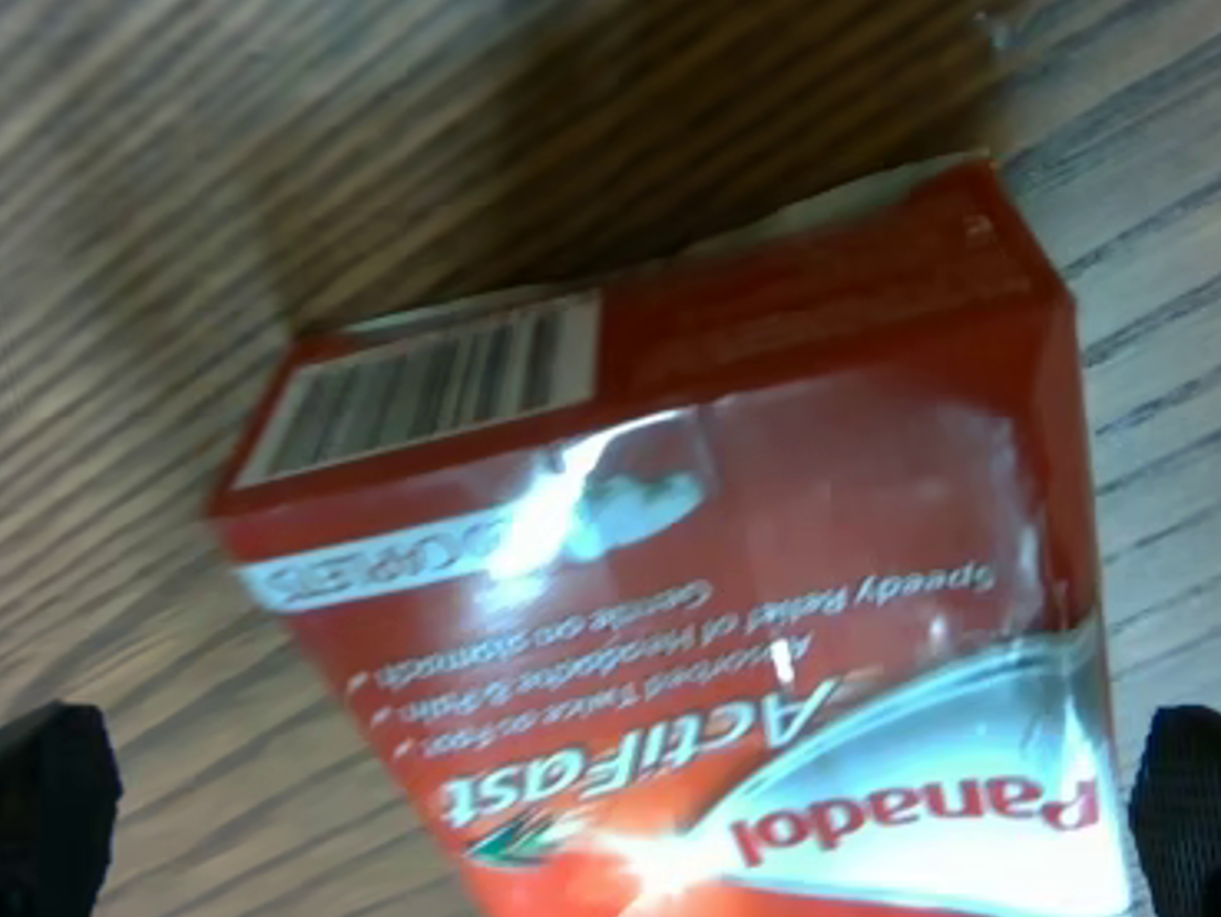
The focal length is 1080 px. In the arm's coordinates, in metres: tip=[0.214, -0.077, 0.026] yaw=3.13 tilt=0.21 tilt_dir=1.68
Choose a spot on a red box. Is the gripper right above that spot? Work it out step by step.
Red box: at (660, 537)
Where the gripper would land: (605, 712)
Offset right in the image ≈ 0.005 m
Offset up in the image ≈ 0.022 m
Image right, in the arm's axes = (cos(yaw), sin(yaw)) = (cos(3.13), sin(3.13)) = (-1.000, 0.012)
Image up, in the arm's axes = (-sin(yaw), cos(yaw)) = (-0.012, -1.000)
Move = offset right · image right + offset up · image up = 0.005 · (-1.000, 0.012) + 0.022 · (-0.012, -1.000) = (-0.005, -0.022) m
Target = tip + move = (0.214, -0.077) + (-0.005, -0.022) = (0.209, -0.099) m
Length of the move = √((-0.005)² + (-0.022)²) = 0.023 m
Lined up (within 0.02 m)? 0.023 ≥ 0.02, so no
